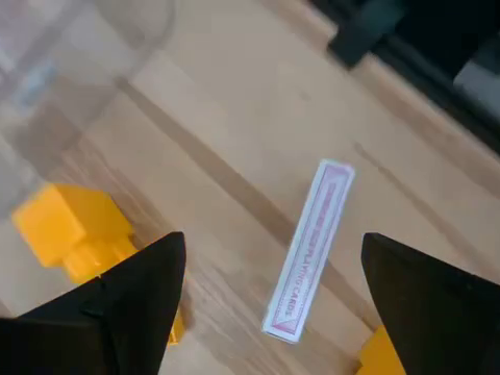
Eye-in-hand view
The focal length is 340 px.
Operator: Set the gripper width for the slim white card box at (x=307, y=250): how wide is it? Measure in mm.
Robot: Approximately 26 millimetres
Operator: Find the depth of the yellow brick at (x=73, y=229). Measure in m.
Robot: Approximately 0.185 metres
